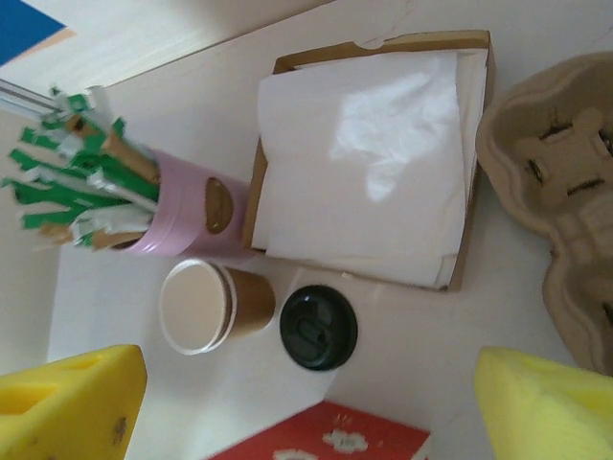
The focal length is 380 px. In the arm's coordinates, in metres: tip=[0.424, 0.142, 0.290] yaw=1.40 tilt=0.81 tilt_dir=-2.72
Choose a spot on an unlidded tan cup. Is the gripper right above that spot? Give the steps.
Unlidded tan cup: at (216, 306)
Where the gripper would land: (467, 319)
Gap right in the picture ≈ -0.198 m
Gap up in the picture ≈ 0.010 m
Picture right, in the arm's axes = (cos(yaw), sin(yaw)) = (cos(1.40), sin(1.40)) = (0.170, 0.985)
Picture up, in the arm's axes = (-sin(yaw), cos(yaw)) = (-0.985, 0.170)
Move = gap right * picture right + gap up * picture up = -0.198 * (0.170, 0.985) + 0.010 * (-0.985, 0.170) = (-0.044, -0.193) m
Goal = tip + move = (0.424, 0.142) + (-0.044, -0.193) = (0.380, -0.051) m
Distance to move = sqrt((-0.044)^2 + (-0.193)^2) = 0.198 m
Lined up (within 0.02 m)? 0.198 >= 0.02, so no
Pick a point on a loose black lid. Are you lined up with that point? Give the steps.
Loose black lid: at (319, 327)
Where the gripper would land: (467, 319)
Gap right in the picture ≈ -0.135 m
Gap up in the picture ≈ -0.011 m
Picture right, in the arm's axes = (cos(yaw), sin(yaw)) = (cos(1.40), sin(1.40)) = (0.170, 0.985)
Picture up, in the arm's axes = (-sin(yaw), cos(yaw)) = (-0.985, 0.170)
Move = gap right * picture right + gap up * picture up = -0.135 * (0.170, 0.985) + (-0.011) * (-0.985, 0.170) = (-0.012, -0.135) m
Goal = tip + move = (0.424, 0.142) + (-0.012, -0.135) = (0.412, 0.007) m
Distance to move = sqrt((-0.012)^2 + (-0.135)^2) = 0.136 m
Lined up (within 0.02 m)? 0.136 >= 0.02, so no
